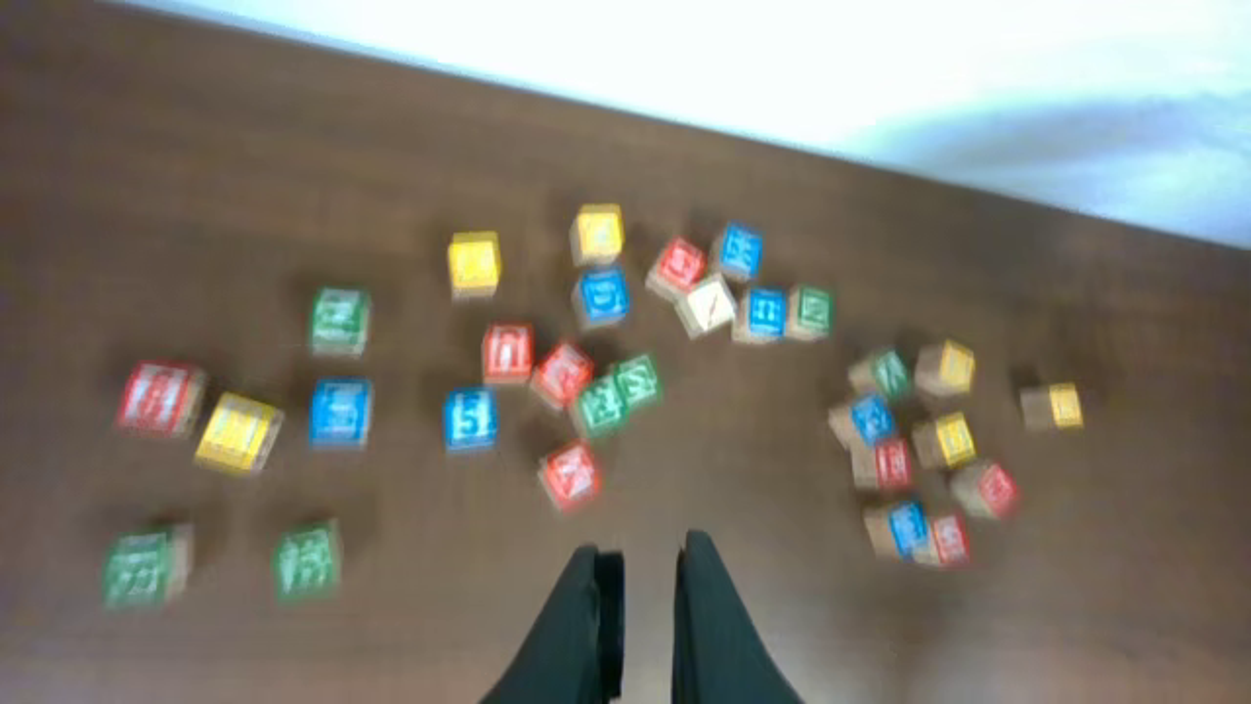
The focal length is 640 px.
[request] how wide the red-faced cube located at (511,339) is?
[reply] approx. 1.3 in
